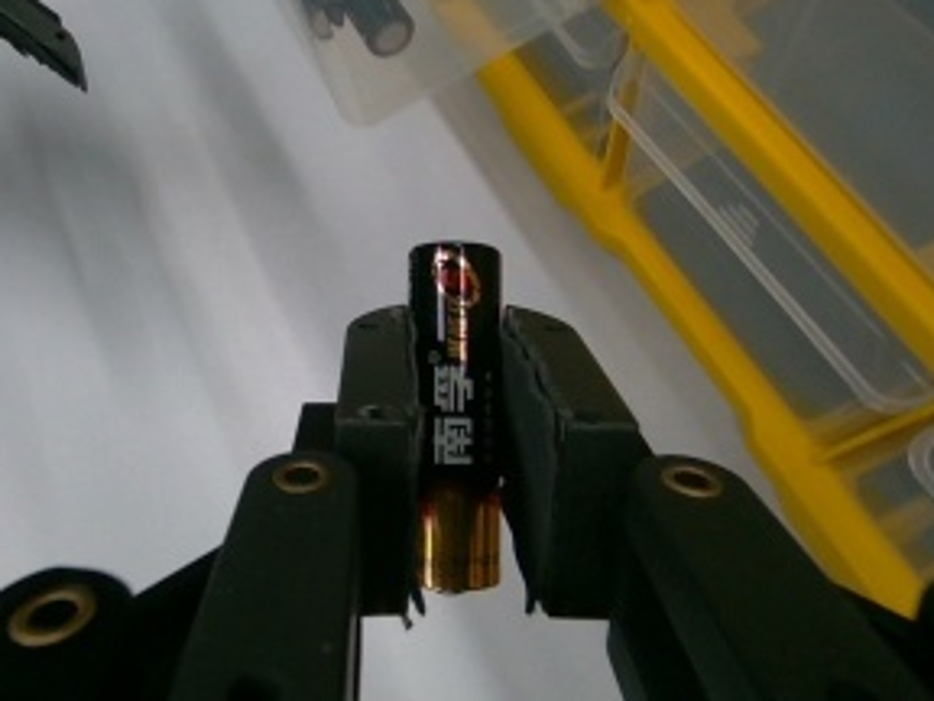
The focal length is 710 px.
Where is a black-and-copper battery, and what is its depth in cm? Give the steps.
Pixel: (455, 267)
Opposite edges: (455, 245), (455, 592)
Apparent span = 592 − 245 = 347 px
Actual span ≈ 4.9 cm
Depth = focal length × actual span / apparent span = 710 × 4.9 / 347 = 10.0 cm
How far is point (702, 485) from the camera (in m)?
0.070
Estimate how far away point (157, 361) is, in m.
0.305
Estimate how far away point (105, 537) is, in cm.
28.0
